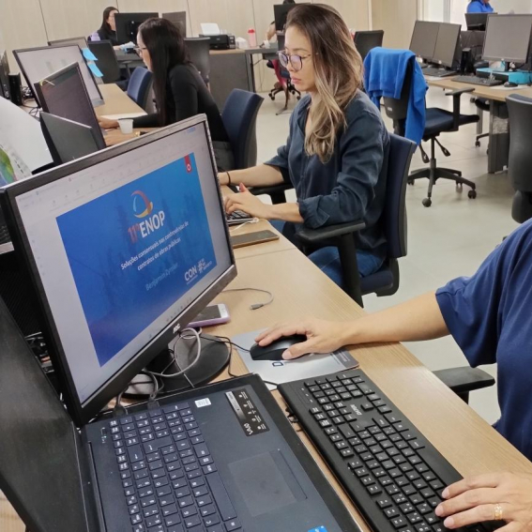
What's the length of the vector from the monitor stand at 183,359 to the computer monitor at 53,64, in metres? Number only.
2.66
